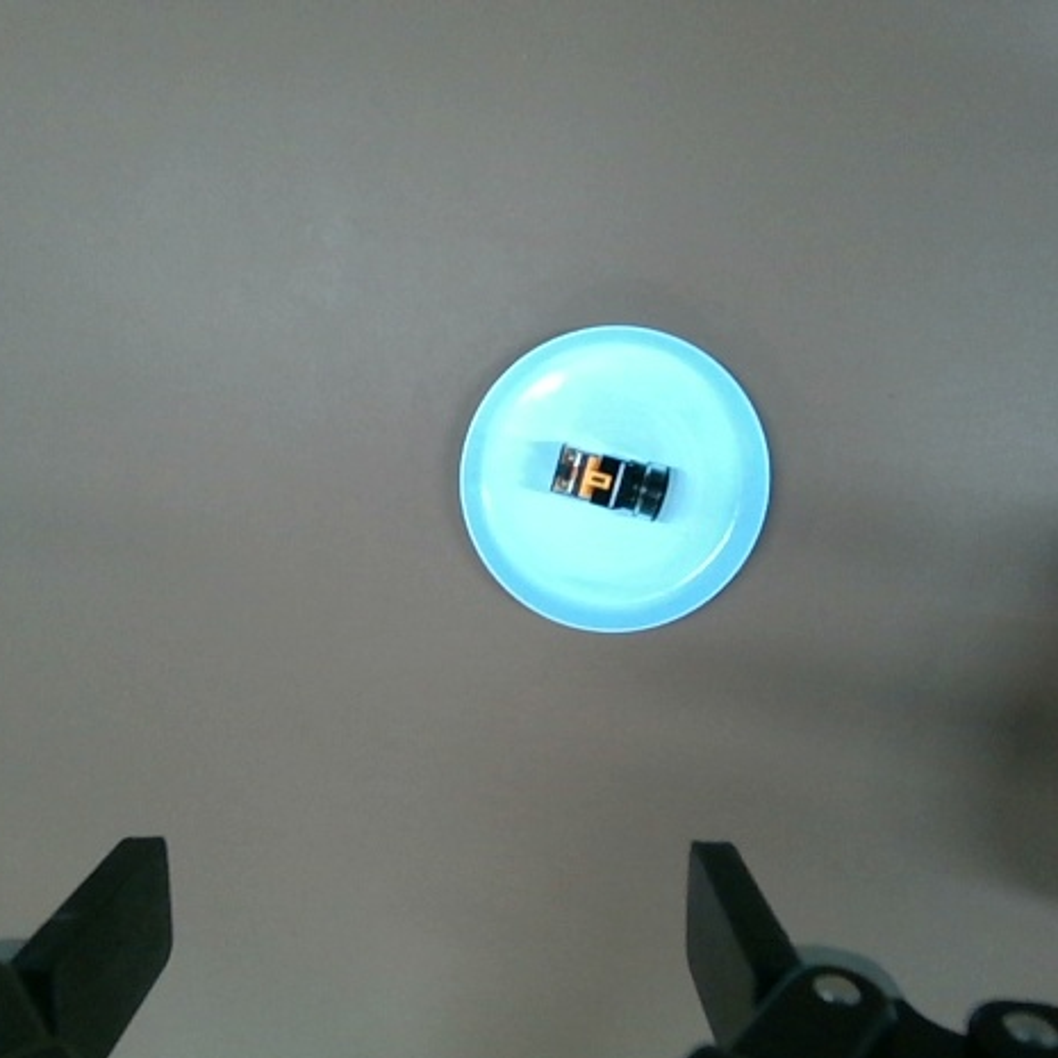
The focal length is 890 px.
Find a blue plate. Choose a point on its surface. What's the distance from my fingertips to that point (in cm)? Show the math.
Where the fingertips would meet: at (429, 889), depth: about 16.4 cm
Blue plate: at (631, 392), depth: about 53.4 cm
Ahead = object depth - fingertip depth = 53.4 - 16.4 = 37.0 cm
Right of the fingertips: about 9.9 cm
Down from the fingertips: about -16.1 cm
Straight-line distance = sqrt(ahead^2 + right^2 + down^2) = sqrt(37.0^2 + 9.9^2 + (-16.1)^2) = 41.5 cm
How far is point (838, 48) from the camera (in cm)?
49.4
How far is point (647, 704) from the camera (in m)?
0.573
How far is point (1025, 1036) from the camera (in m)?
0.094
